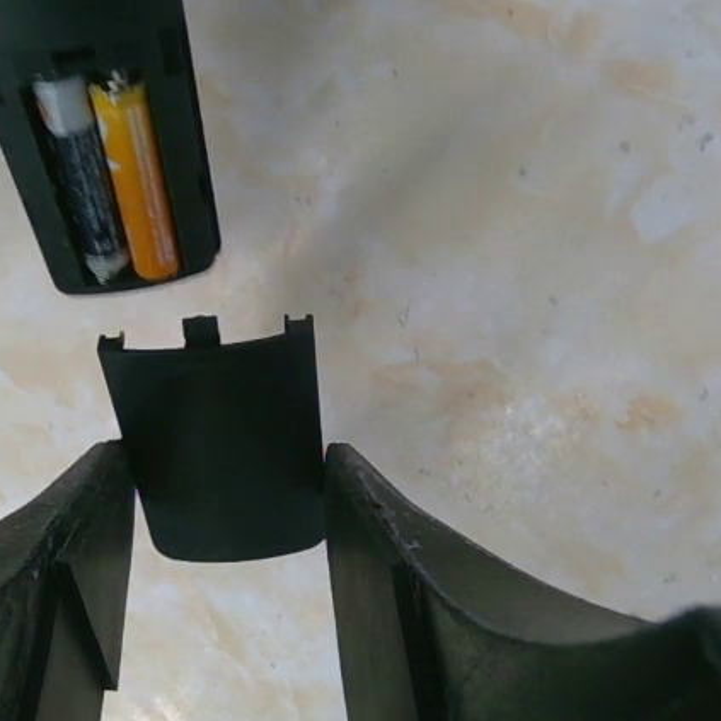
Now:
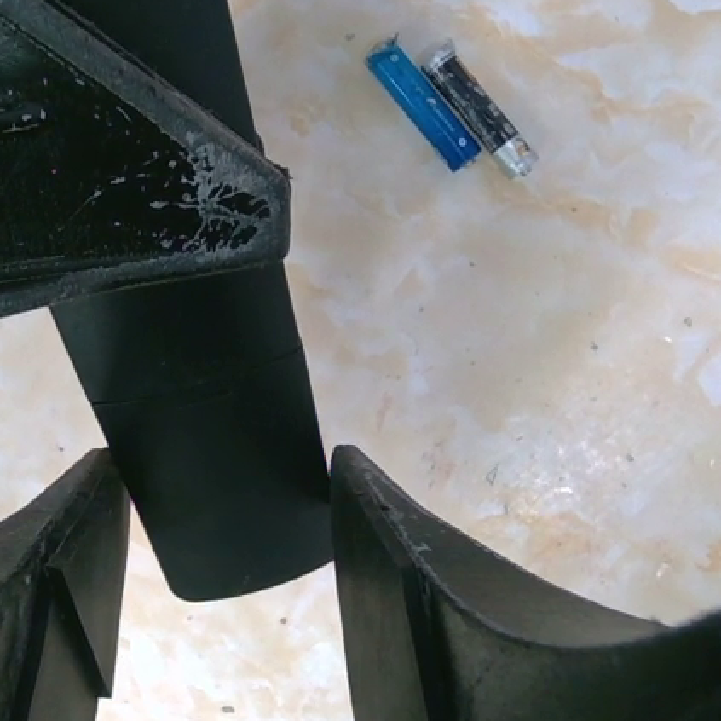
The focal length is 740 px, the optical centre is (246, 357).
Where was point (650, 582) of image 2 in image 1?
[564, 440]
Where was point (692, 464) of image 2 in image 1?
[618, 309]
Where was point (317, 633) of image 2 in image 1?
hidden
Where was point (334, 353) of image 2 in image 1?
[240, 172]
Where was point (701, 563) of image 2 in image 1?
[620, 420]
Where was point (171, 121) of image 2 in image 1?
moved
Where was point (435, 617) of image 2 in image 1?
on the gripper
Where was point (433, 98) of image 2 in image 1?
out of view
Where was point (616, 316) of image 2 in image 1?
[548, 138]
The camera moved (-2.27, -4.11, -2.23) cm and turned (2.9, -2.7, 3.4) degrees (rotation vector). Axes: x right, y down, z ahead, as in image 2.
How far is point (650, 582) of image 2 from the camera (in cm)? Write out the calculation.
In image 1: (564, 440)
Lens distortion: small
Without the rotation = (564, 440) rotated by (-2.9, 2.7, -3.4) degrees = (614, 460)
Shift in y = 460 − 582 = -122 px
Pixels from centre = 460 − 357 = 103 px
Depth = (focal length × move down − pixels from centre × move ahead) / shift = (740 × (-4.11) − 103 × (-2.23)) / (-122) = (-3041.4 − (-229.69)) / (-122) = -2811.71 / (-122) = 23.0 cm
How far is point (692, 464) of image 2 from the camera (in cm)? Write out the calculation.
In image 1: (618, 309)
Lens distortion: small
Without the rotation = (618, 309) rotated by (-2.9, 2.7, -3.4) degrees = (659, 322)
Shift in y = 322 − 464 = -142 px
Pixels from centre = 322 − 357 = -35 px
Depth = (focal length × move down − pixels from centre × move ahead) / shift = (740 × (-4.11) − (-35) × (-2.23)) / (-142) = (-3041.4 − 78.05) / (-142) = -3119.45 / (-142) = 22.0 cm
